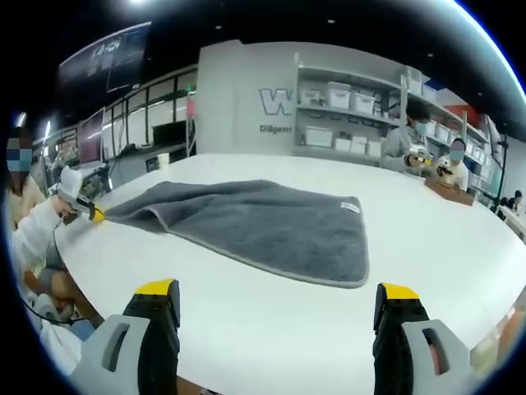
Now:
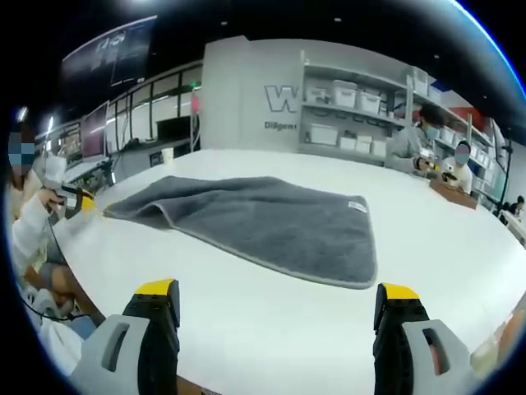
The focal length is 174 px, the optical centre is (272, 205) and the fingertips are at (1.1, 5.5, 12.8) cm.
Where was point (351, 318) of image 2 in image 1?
[343, 317]
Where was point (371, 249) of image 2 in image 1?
[363, 249]
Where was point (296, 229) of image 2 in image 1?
[289, 231]
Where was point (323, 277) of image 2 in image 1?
[315, 277]
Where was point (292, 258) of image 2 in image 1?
[283, 259]
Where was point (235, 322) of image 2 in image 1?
[229, 321]
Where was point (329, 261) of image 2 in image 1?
[321, 261]
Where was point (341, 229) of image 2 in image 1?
[333, 230]
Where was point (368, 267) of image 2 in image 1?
[359, 266]
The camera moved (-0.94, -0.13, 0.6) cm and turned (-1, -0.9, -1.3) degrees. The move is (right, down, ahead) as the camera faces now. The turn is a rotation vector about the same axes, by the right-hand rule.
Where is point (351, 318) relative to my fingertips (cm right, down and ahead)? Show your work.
Match in image 1: (343, 317)
Lens distortion: too large to triangulate
Depth: about 16.3 cm
Right of the camera: about 9.5 cm
Down from the camera: about 13.7 cm
From the fingertips = (right, down, depth) - fingertips = (9.5, 13.7, 16.3) - (1.1, 5.5, 12.8) = (8.4, 8.2, 3.5) cm
Between the fingers? no
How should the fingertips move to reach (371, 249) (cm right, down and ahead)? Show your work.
Match in image 1: (363, 249)
Lens distortion: too large to triangulate
Depth: about 26.8 cm
Right of the camera: about 17.7 cm
Down from the camera: about 8.0 cm
From the fingertips = (right, down, depth) - fingertips = (17.7, 8.0, 26.8) - (1.1, 5.5, 12.8) = (16.6, 2.5, 14.0) cm
Between the fingers? no
